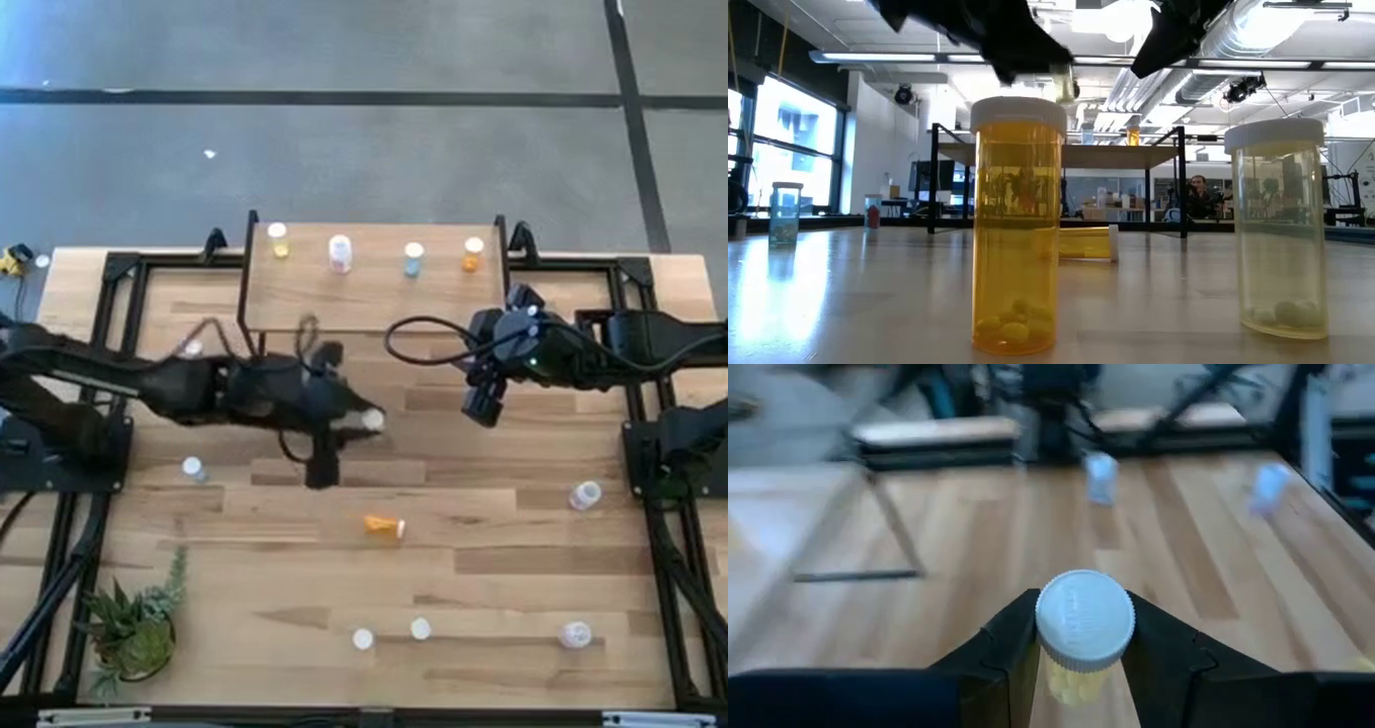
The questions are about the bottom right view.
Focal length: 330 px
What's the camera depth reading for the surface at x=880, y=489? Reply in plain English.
The surface at x=880, y=489 sits about 51.6 centimetres away.
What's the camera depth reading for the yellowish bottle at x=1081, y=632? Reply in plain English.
The yellowish bottle at x=1081, y=632 sits about 8.4 centimetres away.
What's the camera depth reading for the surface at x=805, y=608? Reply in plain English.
The surface at x=805, y=608 sits about 35.8 centimetres away.
